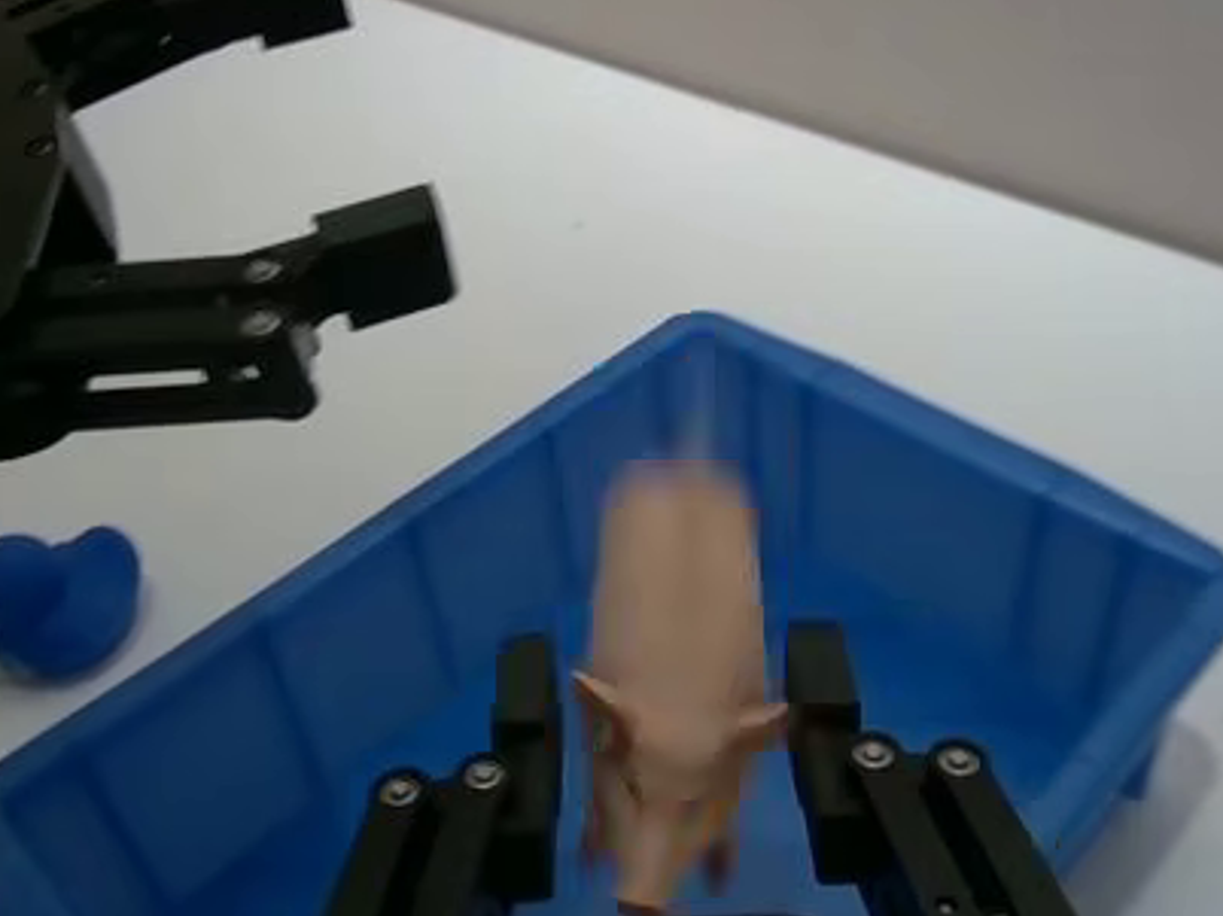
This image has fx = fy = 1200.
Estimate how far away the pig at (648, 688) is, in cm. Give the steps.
True size ≈ 2.6 cm
Edges: (579, 694), (767, 679)
Apparent size = √((767 − 579)² + (694 − 679)²) = 189 px
Depth = focal length × true size / apparent size = 1200 × 2.6 / 189 = 16.5 cm
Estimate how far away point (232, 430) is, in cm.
46.1
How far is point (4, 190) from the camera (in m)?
0.176
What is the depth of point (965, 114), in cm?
55.2
